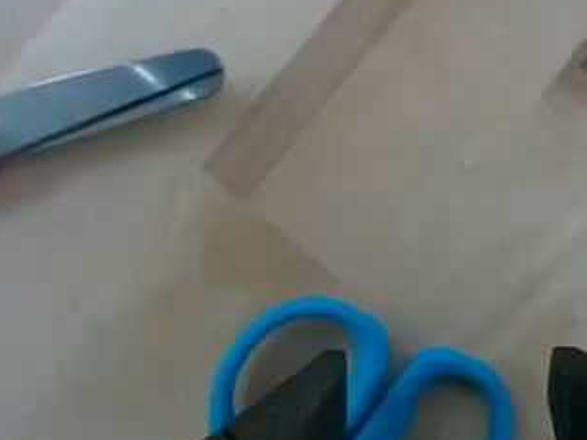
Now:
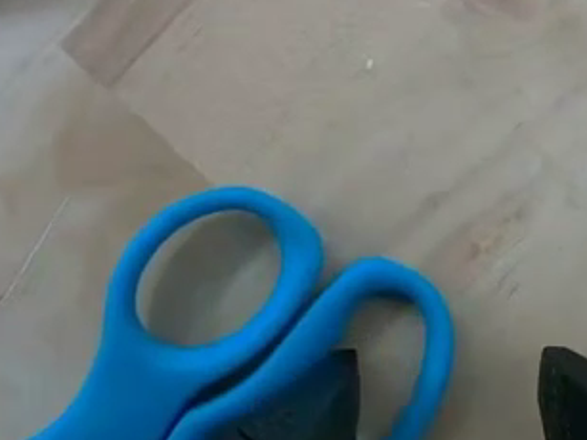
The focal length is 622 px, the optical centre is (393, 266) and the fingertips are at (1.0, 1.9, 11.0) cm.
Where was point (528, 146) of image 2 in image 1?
out of view
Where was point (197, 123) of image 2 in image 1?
[320, 226]
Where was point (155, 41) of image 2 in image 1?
[281, 158]
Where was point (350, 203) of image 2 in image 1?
[448, 297]
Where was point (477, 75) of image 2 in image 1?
[563, 166]
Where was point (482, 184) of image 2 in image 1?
[573, 267]
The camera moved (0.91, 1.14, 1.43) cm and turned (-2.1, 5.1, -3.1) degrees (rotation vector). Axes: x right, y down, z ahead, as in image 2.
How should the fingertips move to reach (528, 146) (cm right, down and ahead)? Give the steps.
Match in image 1: out of view, so can't triangulate
Estimated depth ≈ 11.4 cm
Right of the camera = (x - centre x) * depth / focal length = (528 - 393) * 11.4 / 622 = 2.5 cm
Down from the camera = (y - centre y) * depth / focal length = (146 - 266) * 11.4 / 622 = -2.2 cm
Offset = (right, down, depth) - fingertips = (2.5, -2.2, 11.4) - (1.0, 1.9, 11.0) = (1.5, -4.1, 0.4) cm
Between the fingers? no
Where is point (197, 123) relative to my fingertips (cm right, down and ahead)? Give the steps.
Match in image 1: (320, 226)
Lens distortion: small
With the camera's turn undone = (320, 226) rotated by (2.1, -5.1, 3.1) degrees = (266, 197)
Disparity in y = 197 - 123 = 74 px
Pixels from centre = 197 - 266 = -69 px
Depth = (focal length * move down - pixels from centre * move ahead) / disparity = (622 * 1.14 - (-69) * 1.43) / 74 = (709.08 - (-98.67)) / 74 = 807.75 / 74 = 10.9 cm
Right of the camera = (x - centre x) * depth / focal length = (197 - 393) * 10.9 / 622 = -3.4 cm
Down from the camera = (y - centre y) * depth / focal length = (123 - 266) * 10.9 / 622 = -2.5 cm
Offset = (right, down, depth) - fingertips = (-3.4, -2.5, 10.9) - (1.0, 1.9, 11.0) = (-4.4, -4.4, -0.1) cm
Between the fingers? no
